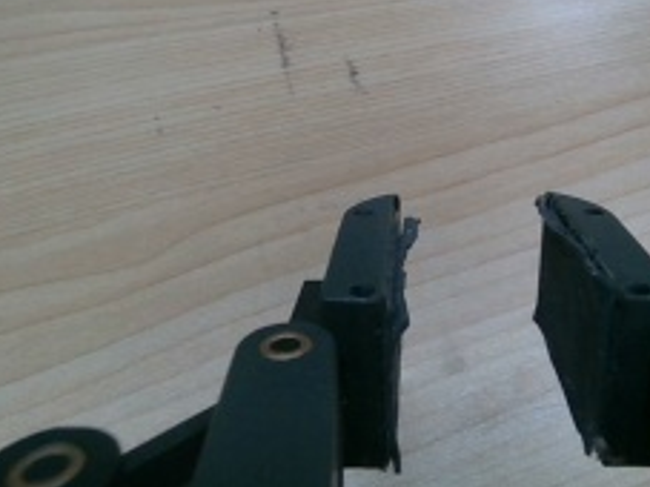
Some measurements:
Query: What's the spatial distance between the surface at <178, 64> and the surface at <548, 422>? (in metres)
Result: 0.160 metres
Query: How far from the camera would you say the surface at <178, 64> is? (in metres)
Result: 0.214 metres
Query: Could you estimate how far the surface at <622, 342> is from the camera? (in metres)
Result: 0.073 metres
